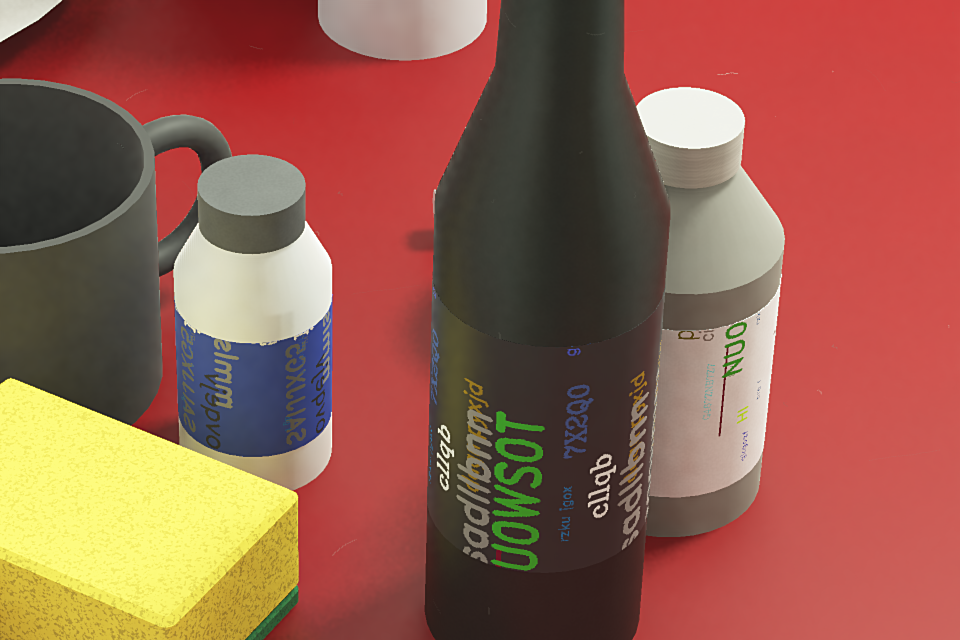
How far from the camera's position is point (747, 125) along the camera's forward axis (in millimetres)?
1111

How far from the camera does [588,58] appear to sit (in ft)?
2.578

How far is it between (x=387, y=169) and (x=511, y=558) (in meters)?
0.252

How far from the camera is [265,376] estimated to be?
3.020ft

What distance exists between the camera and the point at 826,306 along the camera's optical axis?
1.029m

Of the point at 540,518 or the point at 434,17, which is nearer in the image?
the point at 540,518

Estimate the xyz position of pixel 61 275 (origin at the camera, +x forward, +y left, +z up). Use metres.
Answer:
(0.920, 0.118, 0.013)

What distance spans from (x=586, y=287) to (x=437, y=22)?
339mm

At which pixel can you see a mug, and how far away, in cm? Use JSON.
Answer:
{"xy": [99, 271], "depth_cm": 92.8}

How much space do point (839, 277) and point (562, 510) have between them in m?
0.221

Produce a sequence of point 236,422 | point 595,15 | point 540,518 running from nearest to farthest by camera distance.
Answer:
point 595,15
point 540,518
point 236,422

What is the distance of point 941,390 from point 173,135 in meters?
0.245

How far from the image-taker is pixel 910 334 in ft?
3.342

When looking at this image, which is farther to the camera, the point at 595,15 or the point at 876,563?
the point at 876,563

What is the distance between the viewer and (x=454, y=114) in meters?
1.111

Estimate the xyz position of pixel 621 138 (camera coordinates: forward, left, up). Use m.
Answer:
(0.802, -0.035, 0.045)

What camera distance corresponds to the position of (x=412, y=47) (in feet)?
3.722

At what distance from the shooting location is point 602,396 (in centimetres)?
83.2
